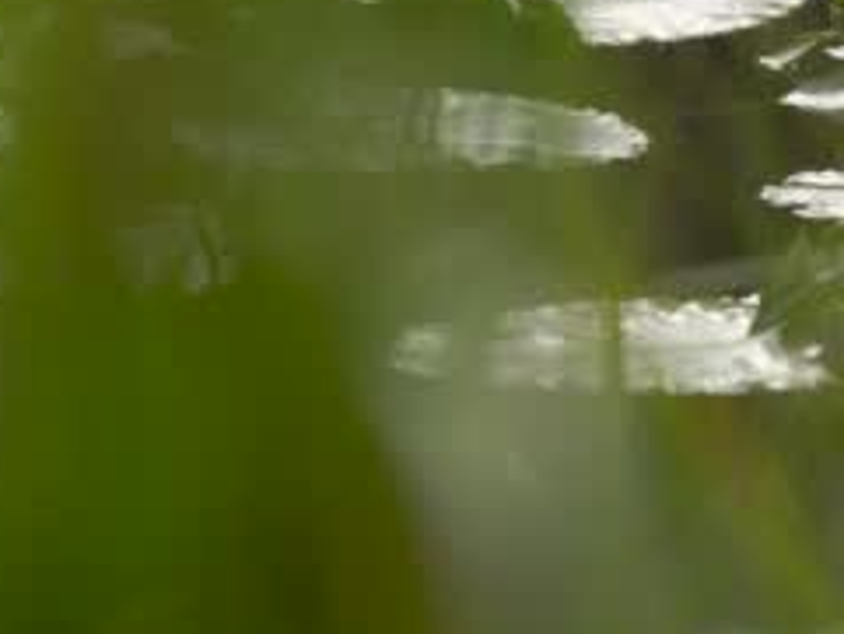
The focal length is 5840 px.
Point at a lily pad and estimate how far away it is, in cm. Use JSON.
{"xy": [642, 341], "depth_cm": 311.3}
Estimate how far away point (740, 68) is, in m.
3.797
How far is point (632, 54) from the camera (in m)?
3.832
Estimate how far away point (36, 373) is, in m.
2.164
